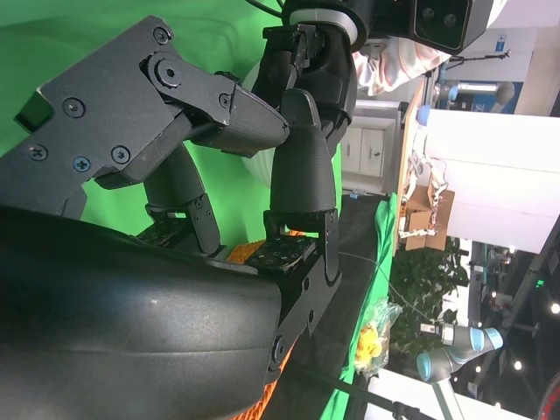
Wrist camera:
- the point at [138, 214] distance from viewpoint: 31.1 centimeters.
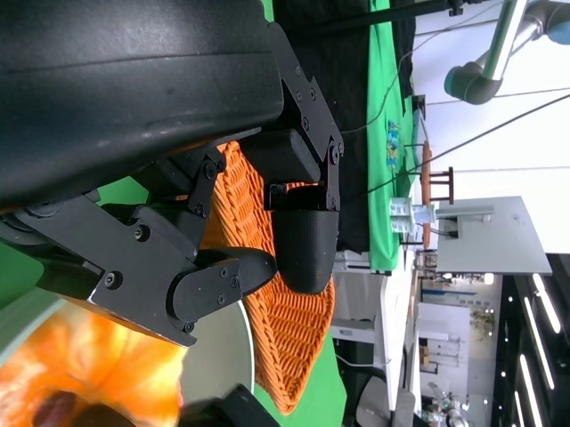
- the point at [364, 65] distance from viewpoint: 77.5 centimeters.
